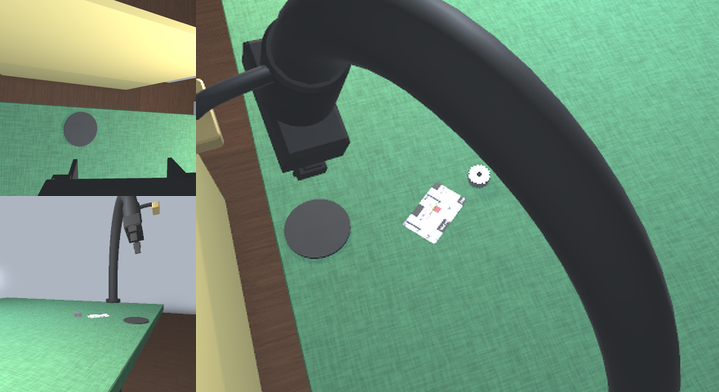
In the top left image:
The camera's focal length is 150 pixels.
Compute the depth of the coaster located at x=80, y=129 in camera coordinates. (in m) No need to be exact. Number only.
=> 0.40
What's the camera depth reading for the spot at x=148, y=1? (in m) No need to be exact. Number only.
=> 1.64
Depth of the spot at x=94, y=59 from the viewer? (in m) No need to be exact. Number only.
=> 0.64
